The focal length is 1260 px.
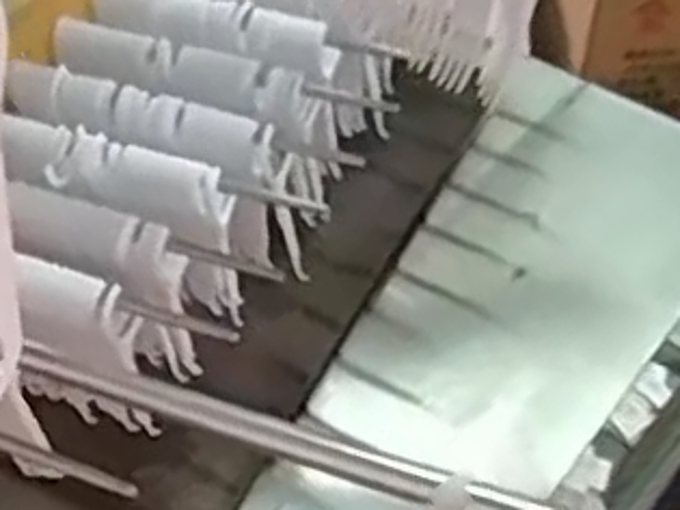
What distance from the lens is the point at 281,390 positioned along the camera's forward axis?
494 millimetres

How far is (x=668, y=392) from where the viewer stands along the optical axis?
132.8 cm

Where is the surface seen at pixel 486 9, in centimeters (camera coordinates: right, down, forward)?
(2.6, -4.4, 23.5)

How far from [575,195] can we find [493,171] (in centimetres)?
3.9

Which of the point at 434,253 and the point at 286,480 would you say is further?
the point at 434,253

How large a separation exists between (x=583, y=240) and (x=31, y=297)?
29.6 cm

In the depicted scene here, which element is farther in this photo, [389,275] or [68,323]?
[389,275]

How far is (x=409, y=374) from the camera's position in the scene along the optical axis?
1.691 feet

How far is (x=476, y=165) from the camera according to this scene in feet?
1.976

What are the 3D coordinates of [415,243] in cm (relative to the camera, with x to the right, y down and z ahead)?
(3.3, -0.5, 56.8)

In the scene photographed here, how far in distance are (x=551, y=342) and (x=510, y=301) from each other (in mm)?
27

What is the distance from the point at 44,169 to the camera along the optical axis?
407mm

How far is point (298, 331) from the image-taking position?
512 mm

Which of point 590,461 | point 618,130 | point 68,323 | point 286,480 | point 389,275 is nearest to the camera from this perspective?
point 68,323

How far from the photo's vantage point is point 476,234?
57.4 centimetres

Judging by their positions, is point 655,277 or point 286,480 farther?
point 655,277

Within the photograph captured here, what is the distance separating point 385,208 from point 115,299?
0.746 ft

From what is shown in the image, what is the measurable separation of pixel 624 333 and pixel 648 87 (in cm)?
135.6

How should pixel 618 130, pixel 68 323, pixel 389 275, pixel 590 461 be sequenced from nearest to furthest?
pixel 68 323
pixel 389 275
pixel 618 130
pixel 590 461

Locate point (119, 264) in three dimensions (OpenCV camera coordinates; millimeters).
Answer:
(-67, 3, 381)

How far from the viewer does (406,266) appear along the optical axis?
559 mm

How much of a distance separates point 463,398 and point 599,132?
183mm

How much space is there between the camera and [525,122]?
623 millimetres
